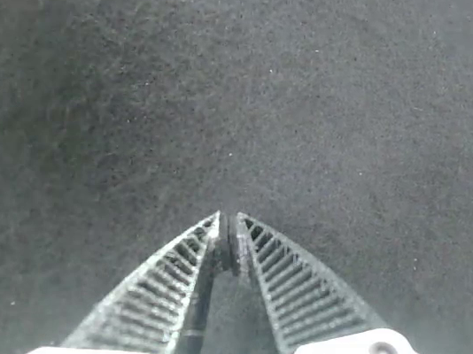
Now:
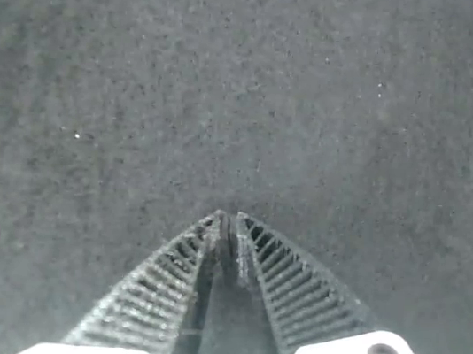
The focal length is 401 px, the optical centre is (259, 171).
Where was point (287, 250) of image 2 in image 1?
moved
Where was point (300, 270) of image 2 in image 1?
moved
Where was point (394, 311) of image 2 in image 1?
out of view
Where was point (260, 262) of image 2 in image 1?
moved
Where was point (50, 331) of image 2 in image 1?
out of view
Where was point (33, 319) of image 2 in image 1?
out of view
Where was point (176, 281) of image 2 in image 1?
moved
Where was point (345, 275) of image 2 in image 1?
out of view
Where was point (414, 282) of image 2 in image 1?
out of view
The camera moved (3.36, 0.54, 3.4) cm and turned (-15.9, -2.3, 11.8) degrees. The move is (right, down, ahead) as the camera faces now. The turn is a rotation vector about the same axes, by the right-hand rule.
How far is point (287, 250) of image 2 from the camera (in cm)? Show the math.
In image 1: it moved, so can't triangulate
Estimated depth ≈ 11.3 cm
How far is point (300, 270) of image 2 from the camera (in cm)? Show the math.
In image 1: it moved, so can't triangulate
Estimated depth ≈ 10.7 cm
